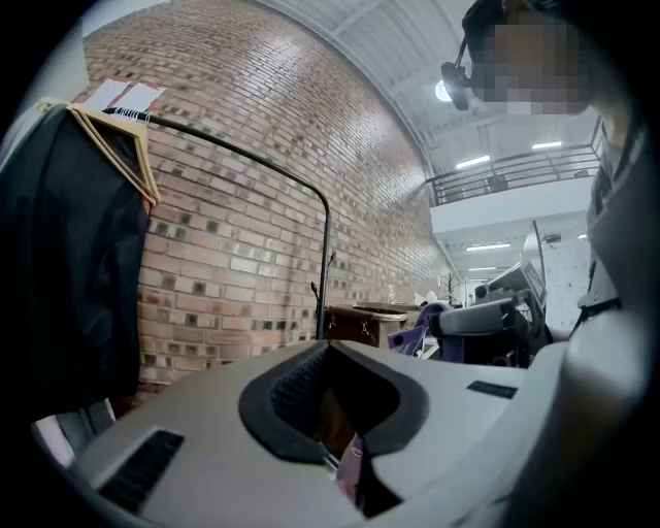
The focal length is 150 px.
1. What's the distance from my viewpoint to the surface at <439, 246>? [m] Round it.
3.8
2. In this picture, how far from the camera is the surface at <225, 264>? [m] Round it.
0.6
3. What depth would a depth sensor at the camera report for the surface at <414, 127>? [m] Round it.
3.3
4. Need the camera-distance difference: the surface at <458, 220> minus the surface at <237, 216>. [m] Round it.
2.3
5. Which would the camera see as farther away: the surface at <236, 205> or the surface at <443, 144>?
surface at <443, 144>
